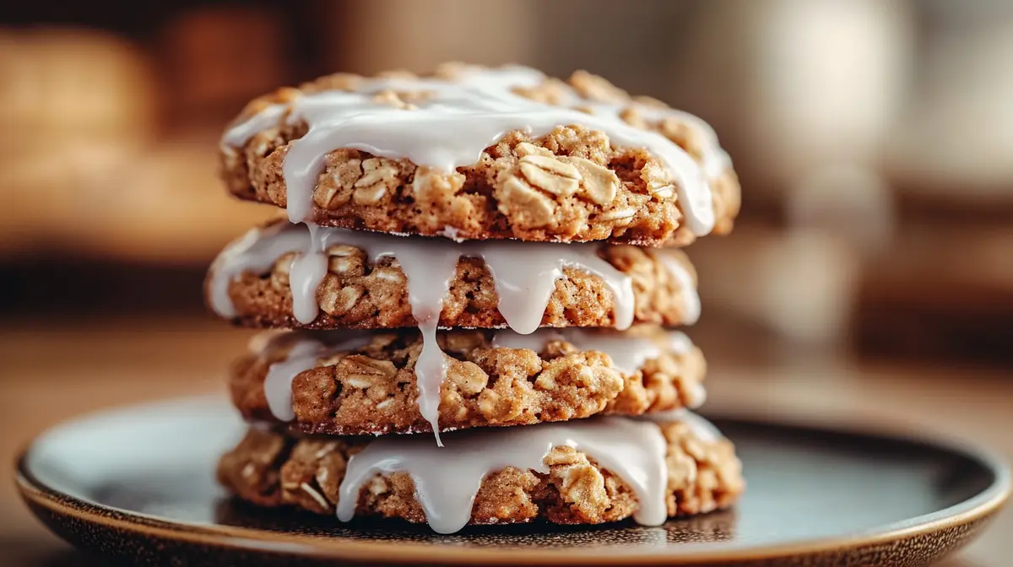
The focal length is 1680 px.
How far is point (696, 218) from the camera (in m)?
0.253
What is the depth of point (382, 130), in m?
0.235
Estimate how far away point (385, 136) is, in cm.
23.5
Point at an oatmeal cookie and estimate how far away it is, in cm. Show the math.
Pixel: (497, 493)
Endpoints: (218, 477), (740, 481)
Apparent size = √((740 - 218)² + (481 - 477)²) = 522 px
Physical size ≈ 7.9 cm
Distance = focal length · physical size / apparent size = 1680 · 7.9 / 522 = 25.4 cm
